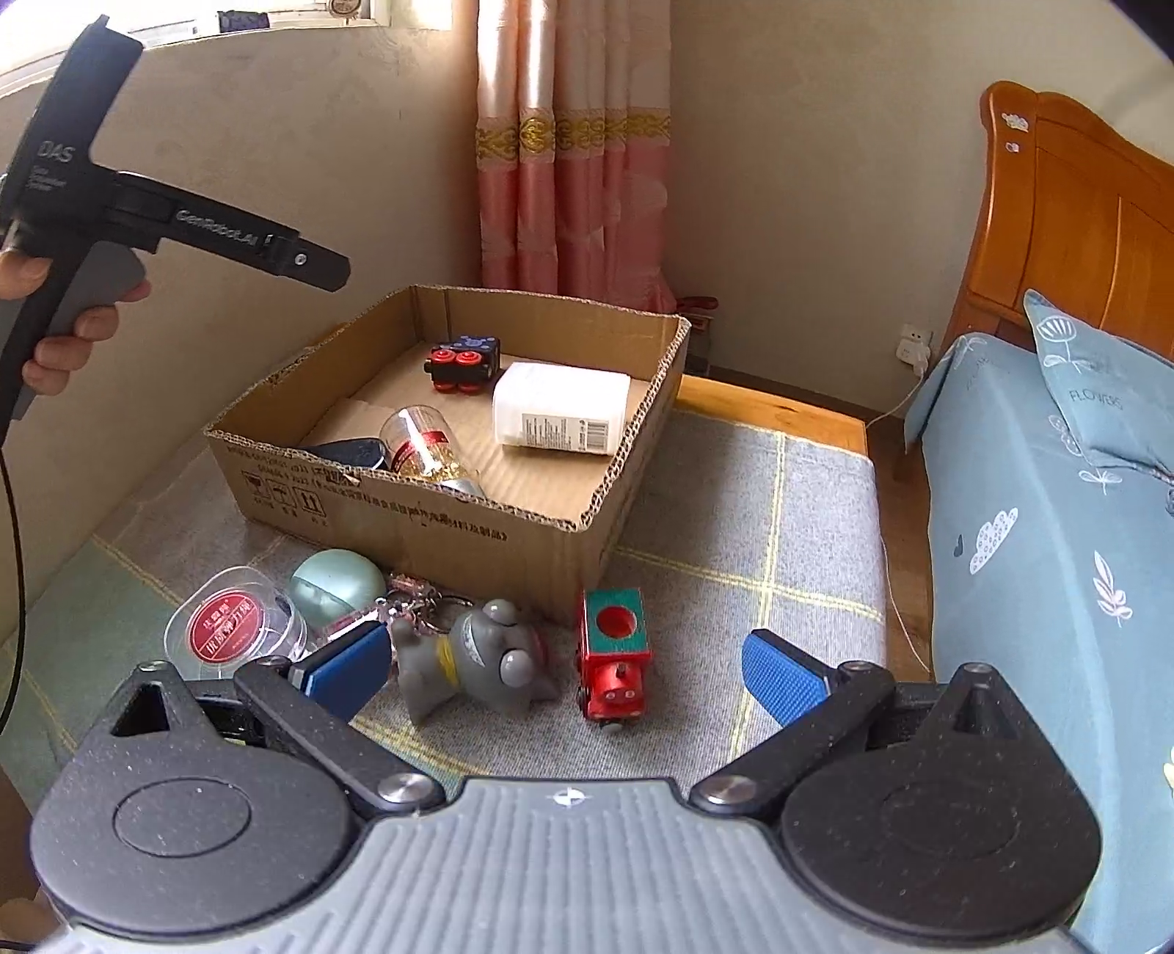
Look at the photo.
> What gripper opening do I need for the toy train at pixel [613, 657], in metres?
0.032m.
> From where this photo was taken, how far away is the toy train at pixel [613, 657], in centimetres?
22.3cm.
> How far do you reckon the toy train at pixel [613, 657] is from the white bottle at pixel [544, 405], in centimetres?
17.5cm.
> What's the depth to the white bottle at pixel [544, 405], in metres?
0.340m.
